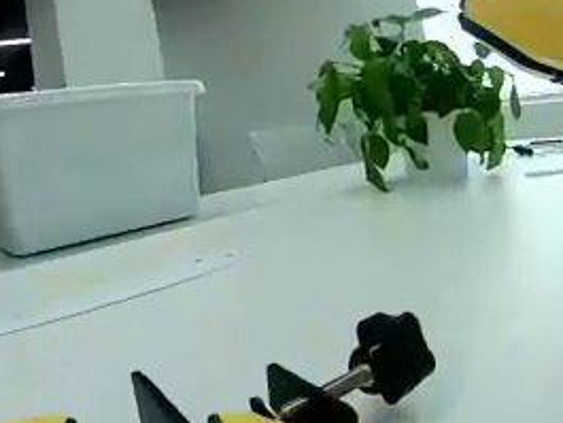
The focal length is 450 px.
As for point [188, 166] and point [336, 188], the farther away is point [336, 188].
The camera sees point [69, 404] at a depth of 200 mm.
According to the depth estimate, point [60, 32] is 2464 mm from the camera.
